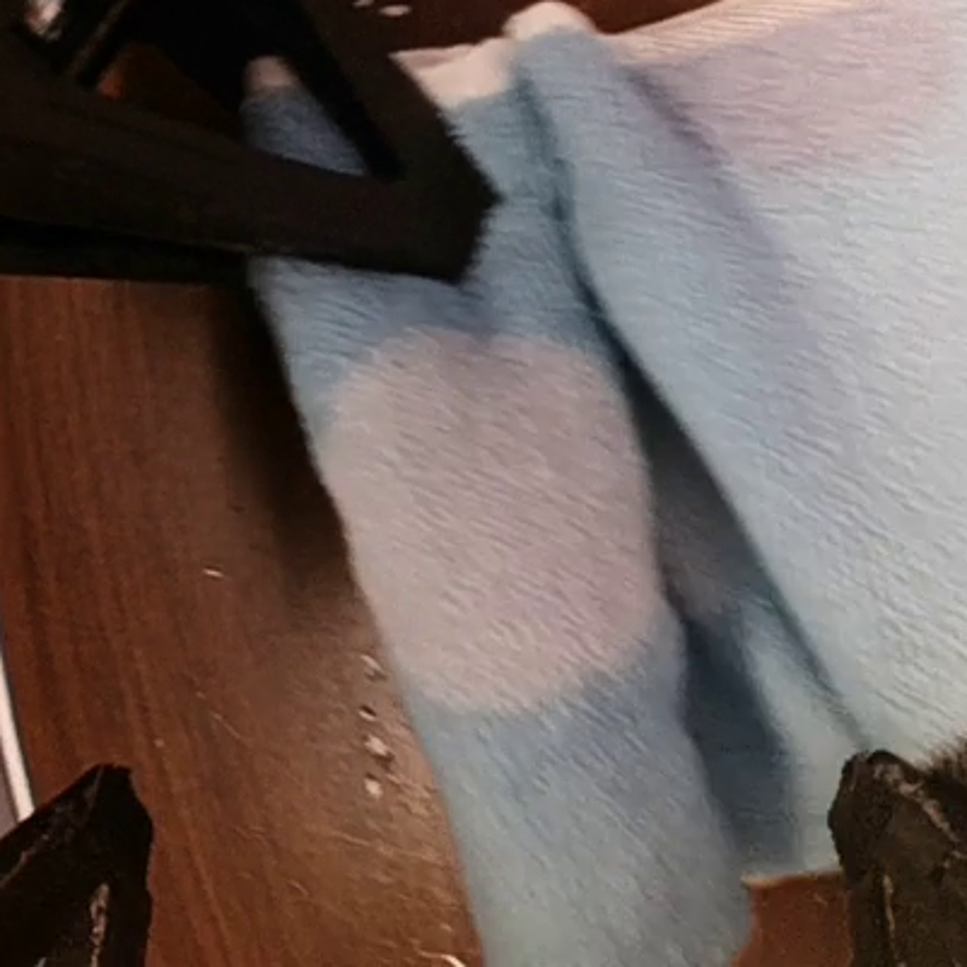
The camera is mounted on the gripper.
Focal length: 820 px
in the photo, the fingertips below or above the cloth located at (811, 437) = Below
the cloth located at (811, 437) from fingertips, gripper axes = Right by 43 millimeters, up by 37 millimeters, forward by 32 millimeters
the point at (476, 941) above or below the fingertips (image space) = Below
